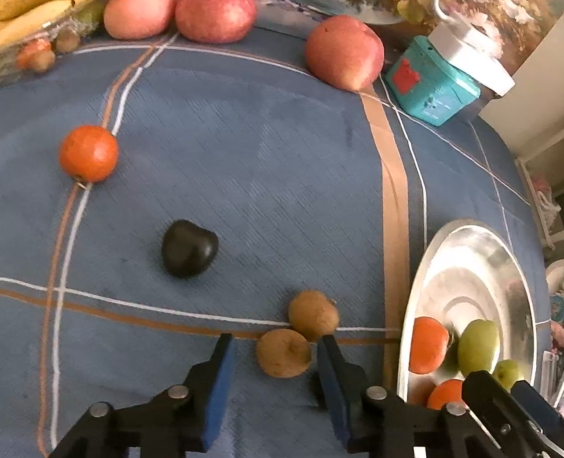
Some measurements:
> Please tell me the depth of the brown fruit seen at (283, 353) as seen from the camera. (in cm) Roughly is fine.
Approximately 11 centimeters.
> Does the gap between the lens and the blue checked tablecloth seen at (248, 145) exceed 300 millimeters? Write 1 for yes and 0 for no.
0
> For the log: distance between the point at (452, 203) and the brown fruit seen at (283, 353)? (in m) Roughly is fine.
roughly 0.22 meters
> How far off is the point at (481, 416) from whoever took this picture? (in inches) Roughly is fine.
I'd estimate 3 inches.
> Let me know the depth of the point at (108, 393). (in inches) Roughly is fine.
The point at (108, 393) sits about 4 inches away.
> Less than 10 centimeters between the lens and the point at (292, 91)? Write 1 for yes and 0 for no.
0
